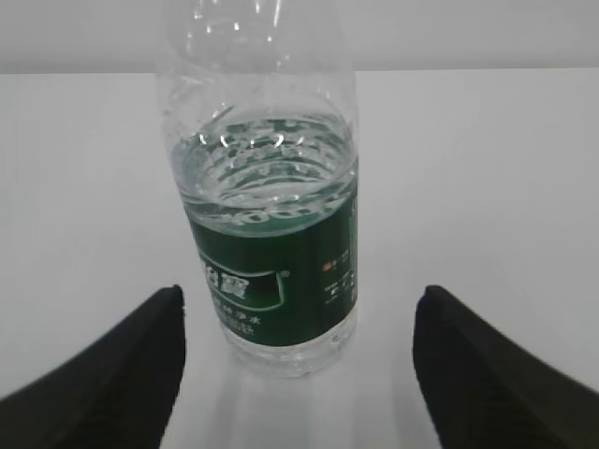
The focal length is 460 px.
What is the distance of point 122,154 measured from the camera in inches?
12.73

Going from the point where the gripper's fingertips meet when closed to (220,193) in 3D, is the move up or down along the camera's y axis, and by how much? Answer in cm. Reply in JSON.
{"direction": "up", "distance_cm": 3.0}

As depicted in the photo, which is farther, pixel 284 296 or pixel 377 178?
pixel 377 178

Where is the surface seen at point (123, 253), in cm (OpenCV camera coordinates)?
(-9.6, 2.5, 24.7)

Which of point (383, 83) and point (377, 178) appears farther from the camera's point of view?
point (383, 83)

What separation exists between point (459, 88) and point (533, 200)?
0.477ft

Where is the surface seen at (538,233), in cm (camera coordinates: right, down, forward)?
(12.3, 1.3, 24.1)

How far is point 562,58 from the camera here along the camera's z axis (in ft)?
1.338

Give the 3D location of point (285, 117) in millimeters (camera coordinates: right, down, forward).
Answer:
(-12, -69, 353)

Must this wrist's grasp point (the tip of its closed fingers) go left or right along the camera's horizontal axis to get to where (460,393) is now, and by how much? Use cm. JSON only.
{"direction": "right", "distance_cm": 3.3}

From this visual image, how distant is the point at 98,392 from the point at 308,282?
0.084m

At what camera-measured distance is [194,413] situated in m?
0.177

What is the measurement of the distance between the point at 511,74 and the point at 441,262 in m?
0.234

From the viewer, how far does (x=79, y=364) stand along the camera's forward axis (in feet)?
0.266

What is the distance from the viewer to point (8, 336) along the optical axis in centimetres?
21.0

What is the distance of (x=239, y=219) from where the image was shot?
13.2 centimetres

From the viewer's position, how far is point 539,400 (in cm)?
7.1

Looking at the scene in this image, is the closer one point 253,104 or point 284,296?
point 284,296

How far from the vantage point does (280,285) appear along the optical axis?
146mm

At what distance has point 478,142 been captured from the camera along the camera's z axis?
31.0cm

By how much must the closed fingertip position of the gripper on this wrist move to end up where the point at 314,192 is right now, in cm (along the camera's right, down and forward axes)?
(0.5, -3.0, 1.3)

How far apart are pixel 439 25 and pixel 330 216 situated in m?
0.324

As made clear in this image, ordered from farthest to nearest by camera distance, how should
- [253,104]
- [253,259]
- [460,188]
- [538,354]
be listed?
[253,104], [460,188], [538,354], [253,259]

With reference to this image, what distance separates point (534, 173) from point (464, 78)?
138mm

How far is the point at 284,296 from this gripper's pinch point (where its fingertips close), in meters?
0.029

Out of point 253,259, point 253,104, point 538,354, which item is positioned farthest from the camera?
point 253,104

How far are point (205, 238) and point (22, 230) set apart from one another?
0.180m
